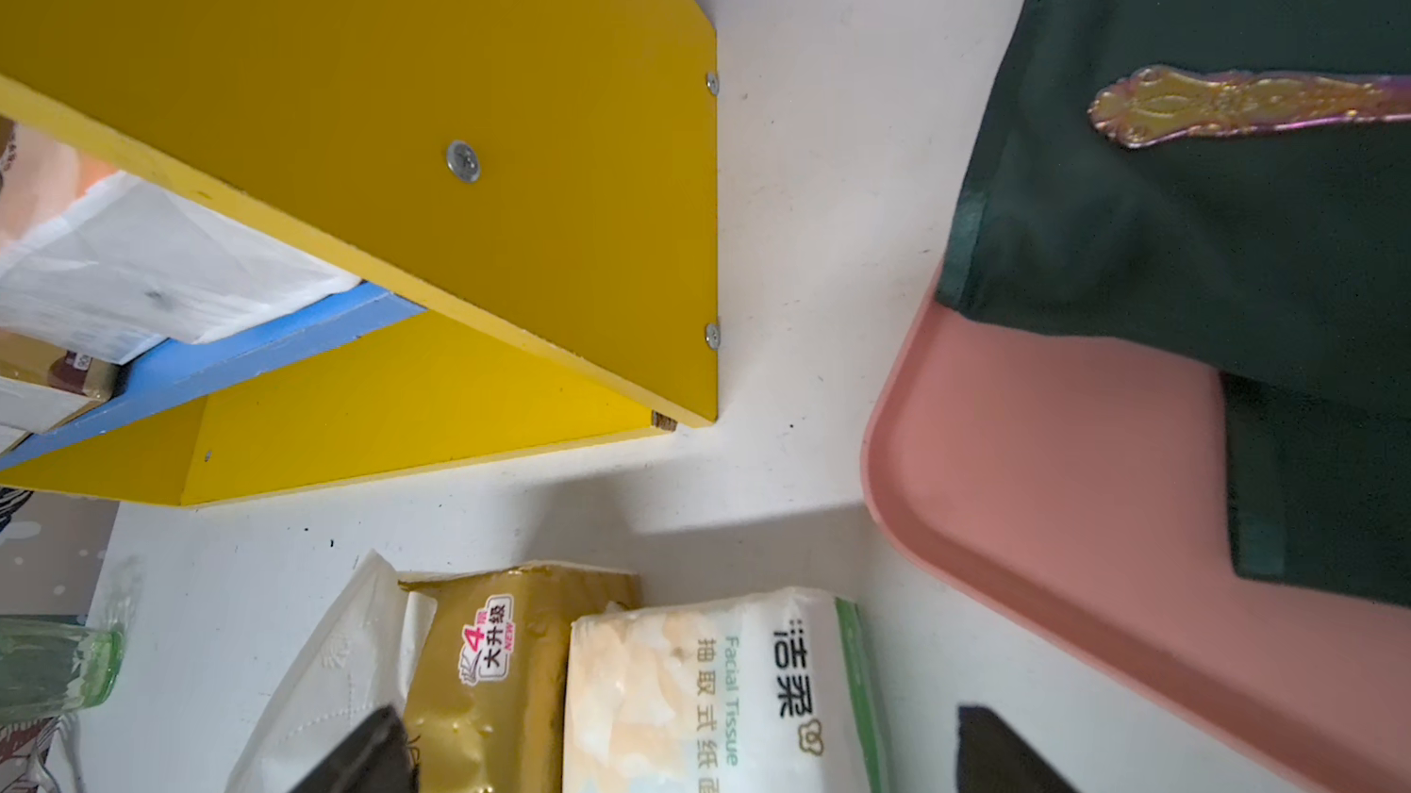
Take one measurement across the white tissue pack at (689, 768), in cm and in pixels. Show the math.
Real span ~ 9.1 cm
Edge pixels: (565, 768), (883, 768)
Span in the image = 883 - 565 = 318 px
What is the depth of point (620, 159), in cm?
23.3
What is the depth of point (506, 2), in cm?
19.4
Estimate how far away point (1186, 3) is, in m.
0.199
